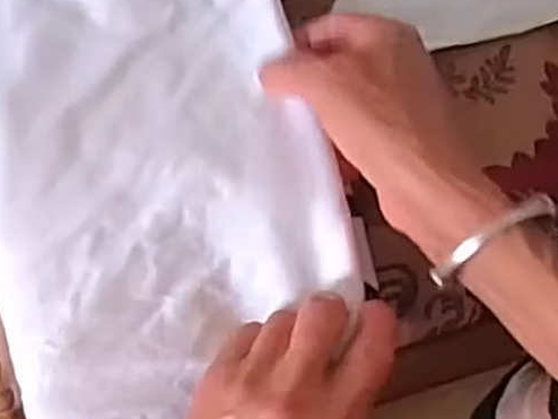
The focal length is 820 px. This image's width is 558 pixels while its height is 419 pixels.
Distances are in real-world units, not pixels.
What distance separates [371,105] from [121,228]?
131mm

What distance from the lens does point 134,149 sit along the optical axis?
1.293 feet

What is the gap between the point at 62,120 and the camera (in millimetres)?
396

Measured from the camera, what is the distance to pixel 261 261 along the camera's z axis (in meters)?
0.388

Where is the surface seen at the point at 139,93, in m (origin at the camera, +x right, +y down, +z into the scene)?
(-0.069, -0.057, 0.404)

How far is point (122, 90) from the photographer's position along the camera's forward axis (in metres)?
0.404

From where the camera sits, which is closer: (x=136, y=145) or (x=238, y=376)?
(x=238, y=376)

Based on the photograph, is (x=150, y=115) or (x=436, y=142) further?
(x=150, y=115)

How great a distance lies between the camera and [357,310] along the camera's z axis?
14.72 inches

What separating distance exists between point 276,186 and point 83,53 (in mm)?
119

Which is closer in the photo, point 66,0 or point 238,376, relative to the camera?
point 238,376

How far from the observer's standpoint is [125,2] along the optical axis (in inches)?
16.39

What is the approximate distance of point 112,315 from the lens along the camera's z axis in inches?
14.80

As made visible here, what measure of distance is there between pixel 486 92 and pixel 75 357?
24.6 centimetres

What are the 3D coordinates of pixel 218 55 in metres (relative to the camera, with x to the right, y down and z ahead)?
(-0.030, -0.076, 0.410)

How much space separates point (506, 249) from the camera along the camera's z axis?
1.031ft

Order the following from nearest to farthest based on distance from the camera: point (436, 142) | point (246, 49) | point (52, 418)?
1. point (436, 142)
2. point (52, 418)
3. point (246, 49)

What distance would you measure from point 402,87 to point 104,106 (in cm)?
14.9

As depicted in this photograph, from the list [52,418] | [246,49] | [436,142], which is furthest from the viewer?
[246,49]

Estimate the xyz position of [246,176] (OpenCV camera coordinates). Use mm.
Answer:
(-15, -15, 386)

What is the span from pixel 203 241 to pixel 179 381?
66 mm

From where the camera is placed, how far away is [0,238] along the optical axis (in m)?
0.383

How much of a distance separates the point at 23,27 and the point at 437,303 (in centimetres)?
25.3
